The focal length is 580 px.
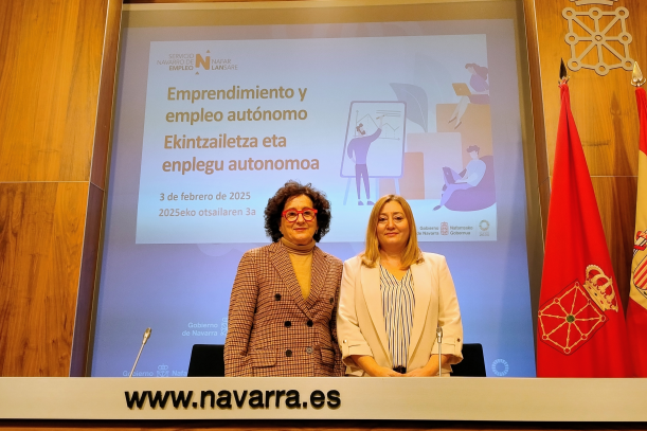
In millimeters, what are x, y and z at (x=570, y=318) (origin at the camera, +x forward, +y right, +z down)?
(2837, 1224, 510)

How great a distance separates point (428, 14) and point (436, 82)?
0.54m

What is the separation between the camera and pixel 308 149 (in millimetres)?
3845

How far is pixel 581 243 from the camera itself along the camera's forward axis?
2990 millimetres

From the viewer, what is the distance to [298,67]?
4.02m

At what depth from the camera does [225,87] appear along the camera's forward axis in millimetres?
3993

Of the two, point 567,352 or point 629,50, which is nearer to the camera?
point 567,352

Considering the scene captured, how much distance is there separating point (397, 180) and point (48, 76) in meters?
2.33

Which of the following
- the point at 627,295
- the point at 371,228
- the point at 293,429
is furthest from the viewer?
the point at 627,295

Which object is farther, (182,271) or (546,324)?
(182,271)

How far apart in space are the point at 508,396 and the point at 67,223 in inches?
122

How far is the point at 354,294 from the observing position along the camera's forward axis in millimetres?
2443

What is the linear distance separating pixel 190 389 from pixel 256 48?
330cm

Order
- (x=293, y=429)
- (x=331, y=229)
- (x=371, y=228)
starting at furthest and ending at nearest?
(x=331, y=229)
(x=371, y=228)
(x=293, y=429)

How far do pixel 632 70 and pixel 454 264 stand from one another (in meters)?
1.53

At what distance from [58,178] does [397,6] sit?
251cm

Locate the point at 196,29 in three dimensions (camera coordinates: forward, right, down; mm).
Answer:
(4145, -890, -1306)

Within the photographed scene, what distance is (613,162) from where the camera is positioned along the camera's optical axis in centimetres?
336

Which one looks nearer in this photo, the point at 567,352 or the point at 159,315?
the point at 567,352

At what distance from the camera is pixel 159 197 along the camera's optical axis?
150 inches

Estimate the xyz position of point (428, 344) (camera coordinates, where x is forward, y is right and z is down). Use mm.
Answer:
(2365, 432, 532)

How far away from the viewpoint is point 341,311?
2.41 m

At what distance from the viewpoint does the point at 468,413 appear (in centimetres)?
109
